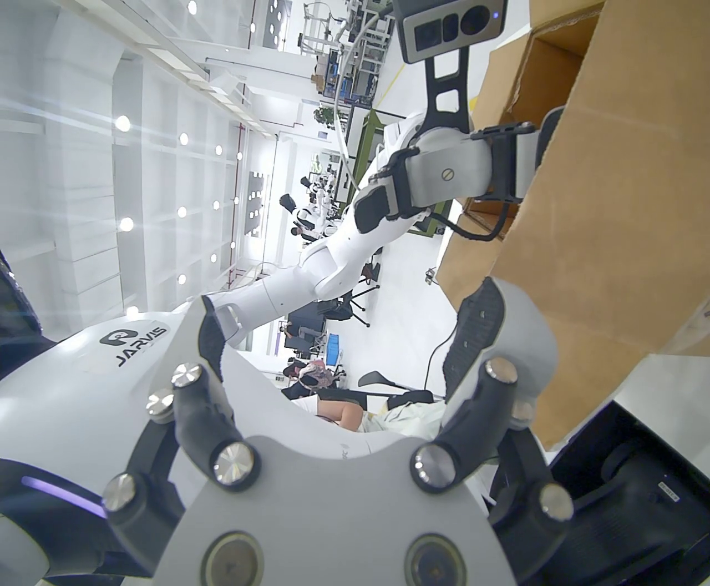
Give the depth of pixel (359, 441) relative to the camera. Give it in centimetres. 37.0
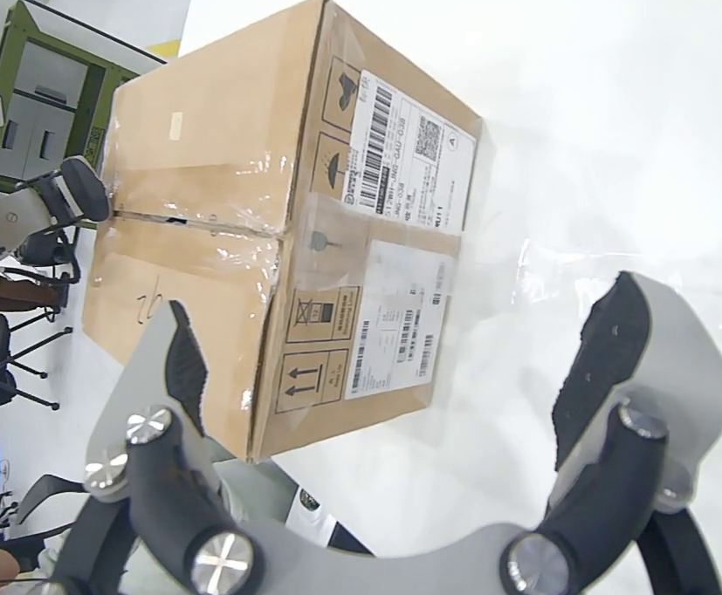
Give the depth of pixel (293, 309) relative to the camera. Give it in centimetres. 21.7
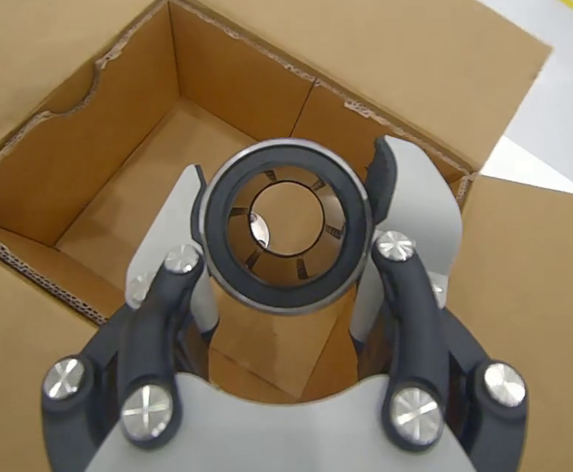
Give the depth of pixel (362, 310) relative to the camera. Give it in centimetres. 9.4
